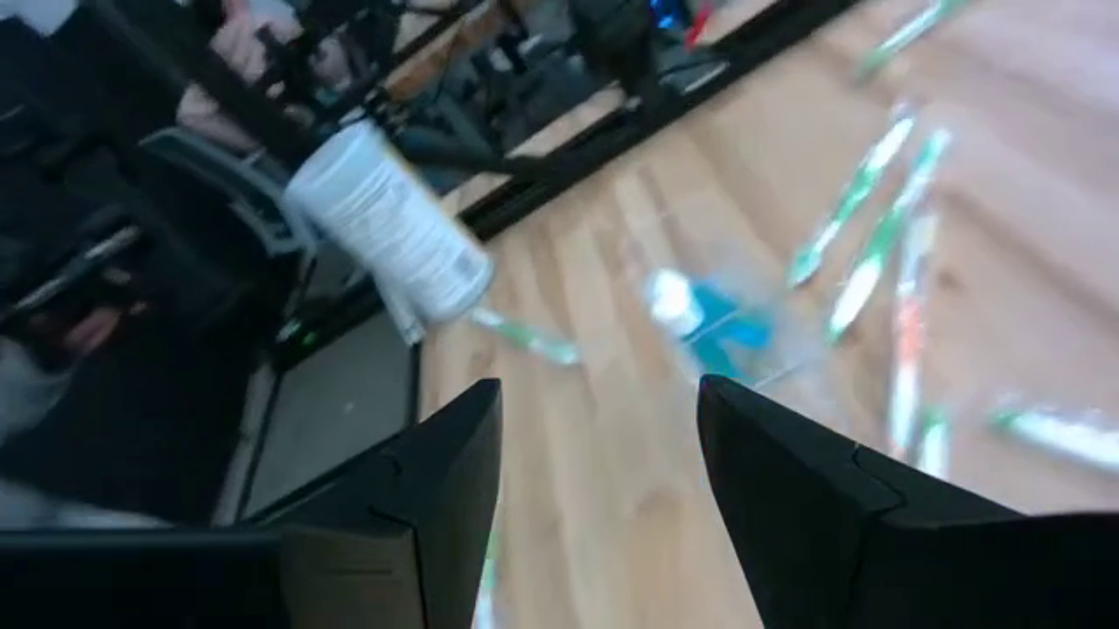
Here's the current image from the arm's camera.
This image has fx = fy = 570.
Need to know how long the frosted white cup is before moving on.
22.7 cm.
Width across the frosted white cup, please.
10.5 cm.
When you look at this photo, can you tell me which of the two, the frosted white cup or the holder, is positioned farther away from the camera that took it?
The frosted white cup.
